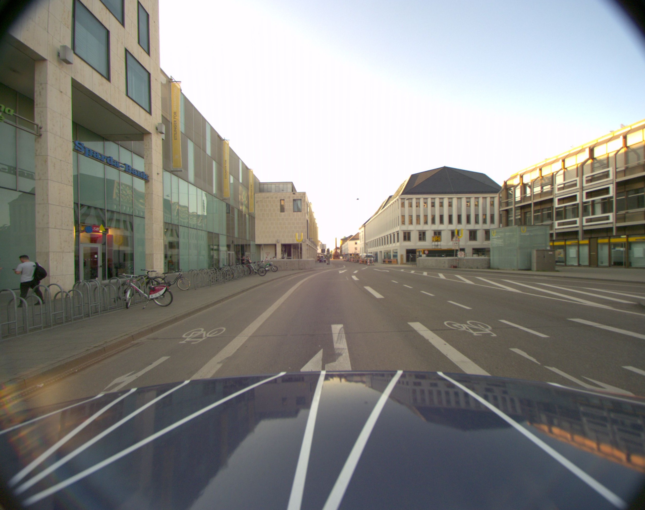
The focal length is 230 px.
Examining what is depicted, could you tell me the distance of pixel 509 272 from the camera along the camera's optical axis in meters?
18.4

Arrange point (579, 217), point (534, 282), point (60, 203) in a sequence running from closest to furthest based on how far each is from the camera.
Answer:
point (60, 203), point (534, 282), point (579, 217)

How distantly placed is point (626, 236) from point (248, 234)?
1895 inches

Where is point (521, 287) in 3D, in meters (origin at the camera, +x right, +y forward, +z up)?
(9.05, 10.37, -1.35)

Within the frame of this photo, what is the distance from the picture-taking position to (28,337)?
4.96m

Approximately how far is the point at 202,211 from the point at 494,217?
49632mm

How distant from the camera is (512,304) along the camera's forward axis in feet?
22.2

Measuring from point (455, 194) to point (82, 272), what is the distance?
167 ft

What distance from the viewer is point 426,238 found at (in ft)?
143

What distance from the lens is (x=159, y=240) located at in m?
14.2

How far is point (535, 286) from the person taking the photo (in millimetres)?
10469

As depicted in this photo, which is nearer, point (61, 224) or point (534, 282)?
point (61, 224)

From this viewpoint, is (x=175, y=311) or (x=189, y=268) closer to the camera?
(x=175, y=311)

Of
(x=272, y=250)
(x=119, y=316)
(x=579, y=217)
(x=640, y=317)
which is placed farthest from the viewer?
(x=272, y=250)

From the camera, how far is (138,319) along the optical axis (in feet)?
20.4

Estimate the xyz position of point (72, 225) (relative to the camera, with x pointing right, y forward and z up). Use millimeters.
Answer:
(-10393, 9354, 1320)

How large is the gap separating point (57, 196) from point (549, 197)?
40.7 metres

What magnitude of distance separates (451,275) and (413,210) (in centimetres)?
2989

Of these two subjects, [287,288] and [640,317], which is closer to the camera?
[640,317]

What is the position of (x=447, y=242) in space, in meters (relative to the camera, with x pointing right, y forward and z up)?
(23.57, 43.26, 2.89)

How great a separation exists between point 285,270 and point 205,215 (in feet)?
35.8

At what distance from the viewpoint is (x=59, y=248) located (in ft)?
29.2

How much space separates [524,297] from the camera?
7.72 m
